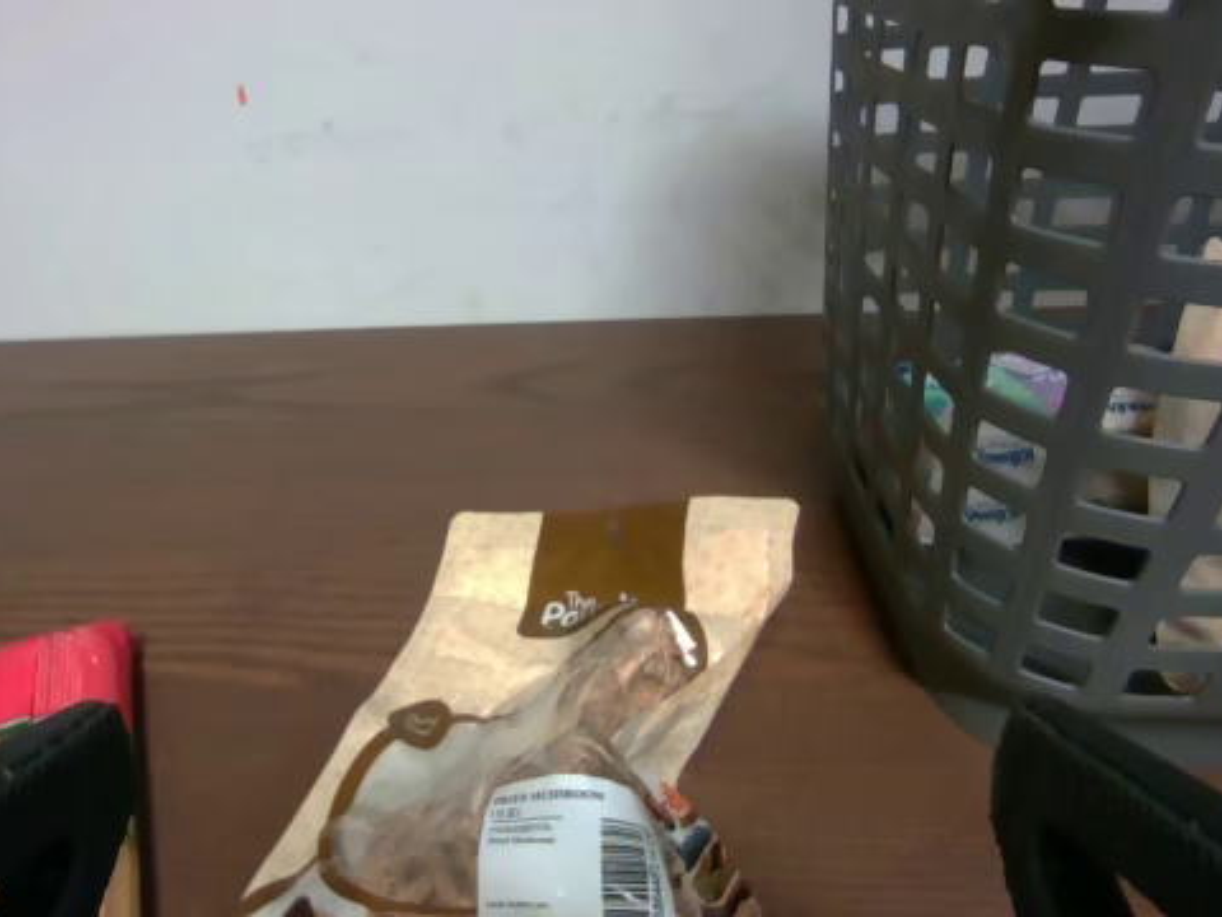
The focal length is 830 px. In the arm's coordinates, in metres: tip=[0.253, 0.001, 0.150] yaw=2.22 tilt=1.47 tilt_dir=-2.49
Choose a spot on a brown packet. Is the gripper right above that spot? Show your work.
Brown packet: pixel (599, 592)
Going straight down, the gripper lands: below the picture
Gap right in the picture ~ 0.026 m
Gap up in the picture ~ 0.203 m
Picture right, in the arm's axes = (cos(yaw), sin(yaw)) = (cos(2.22), sin(2.22)) = (-0.605, 0.797)
Picture up, in the arm's axes = (-sin(yaw), cos(yaw)) = (-0.797, -0.605)
Move = gap right * picture right + gap up * picture up = 0.026 * (-0.605, 0.797) + 0.203 * (-0.797, -0.605) = (-0.178, -0.102) m
Goal = tip + move = (0.253, 0.001) + (-0.178, -0.102) = (0.075, -0.101) m
Length of the move = sqrt((-0.178)**2 + (-0.102)**2) = 0.205 m
Lined up (within 0.02 m)? 0.205 >= 0.02, so no
